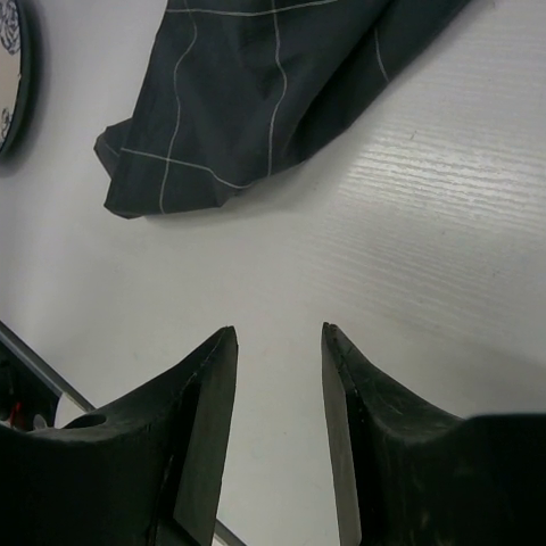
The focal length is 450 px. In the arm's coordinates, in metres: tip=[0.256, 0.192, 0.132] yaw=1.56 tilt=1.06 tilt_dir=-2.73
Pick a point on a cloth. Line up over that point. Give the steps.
Cloth: at (255, 82)
Spot straight below the gripper: (405, 319)
Offset right in the image ≈ -0.062 m
Offset up in the image ≈ 0.127 m
Image right, in the arm's axes = (cos(yaw), sin(yaw)) = (cos(1.56), sin(1.56)) = (0.011, 1.000)
Image up, in the arm's axes = (-sin(yaw), cos(yaw)) = (-1.000, 0.011)
Move = offset right × image right + offset up × image up = -0.062 × (0.011, 1.000) + 0.127 × (-1.000, 0.011) = (-0.128, -0.061) m
Target = tip + move = (0.256, 0.192) + (-0.128, -0.061) = (0.128, 0.131) m
Distance to move = √((-0.128)² + (-0.061)²) = 0.142 m
Lined up before the move (within 0.02 m)? 0.142 ≥ 0.02, so no
